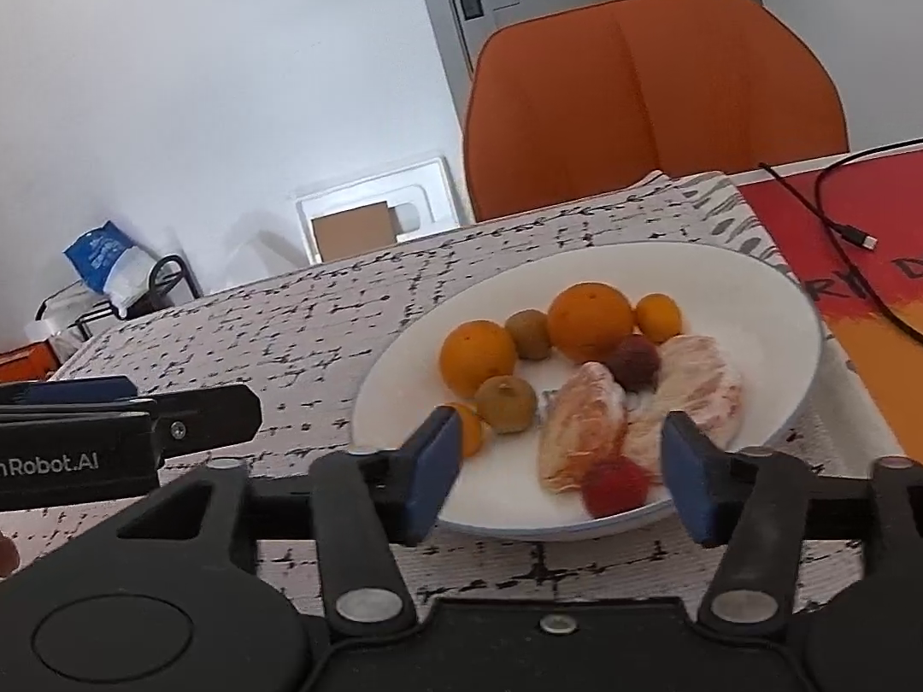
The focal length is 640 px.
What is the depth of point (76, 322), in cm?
172.5
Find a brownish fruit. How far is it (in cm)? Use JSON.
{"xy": [504, 401], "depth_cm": 27.5}
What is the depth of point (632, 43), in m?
0.793
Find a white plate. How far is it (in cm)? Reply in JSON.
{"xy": [732, 296], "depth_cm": 30.5}
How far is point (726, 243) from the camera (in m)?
0.397
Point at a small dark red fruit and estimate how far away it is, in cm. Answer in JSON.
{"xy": [614, 486], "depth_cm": 21.5}
